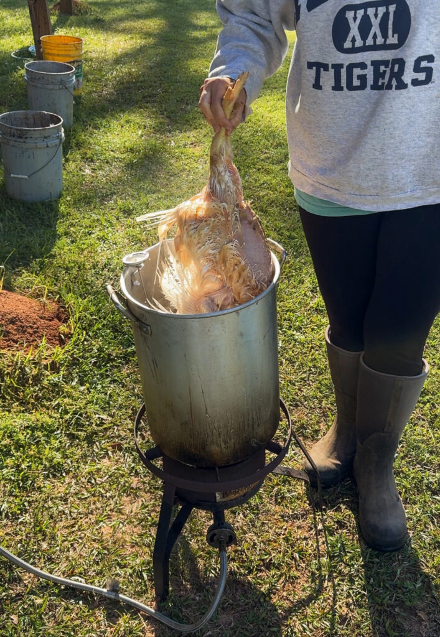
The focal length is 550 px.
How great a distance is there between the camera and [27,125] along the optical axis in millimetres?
4734

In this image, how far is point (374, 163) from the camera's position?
1.62m

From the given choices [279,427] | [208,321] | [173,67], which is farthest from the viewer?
[173,67]

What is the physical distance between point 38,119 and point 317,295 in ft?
9.44

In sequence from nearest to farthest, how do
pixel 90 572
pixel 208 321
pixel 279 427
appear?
pixel 208 321, pixel 90 572, pixel 279 427

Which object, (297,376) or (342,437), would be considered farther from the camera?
(297,376)

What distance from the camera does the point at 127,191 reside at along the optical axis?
4.76 meters

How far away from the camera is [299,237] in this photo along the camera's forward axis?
4168 mm

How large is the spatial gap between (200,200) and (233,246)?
9.5 inches

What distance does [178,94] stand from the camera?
683 centimetres

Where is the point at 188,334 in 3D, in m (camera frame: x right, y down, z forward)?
(-0.09, 0.05, 1.57)

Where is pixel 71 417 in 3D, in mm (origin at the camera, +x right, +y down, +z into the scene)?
(-730, 486, 2719)

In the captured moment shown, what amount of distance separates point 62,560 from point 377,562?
1.22 metres

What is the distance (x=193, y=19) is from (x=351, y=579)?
10788mm

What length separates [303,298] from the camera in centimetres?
359

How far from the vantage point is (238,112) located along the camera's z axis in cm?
170

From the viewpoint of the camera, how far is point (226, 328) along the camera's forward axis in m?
1.59

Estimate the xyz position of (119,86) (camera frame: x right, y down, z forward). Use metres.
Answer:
(-1.28, -2.95, 6.99)

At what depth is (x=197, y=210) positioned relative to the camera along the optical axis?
1.86m

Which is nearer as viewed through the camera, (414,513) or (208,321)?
(208,321)

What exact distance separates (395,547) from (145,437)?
1197mm

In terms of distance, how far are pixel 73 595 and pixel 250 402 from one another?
3.35ft

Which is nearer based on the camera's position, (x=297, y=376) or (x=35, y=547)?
(x=35, y=547)
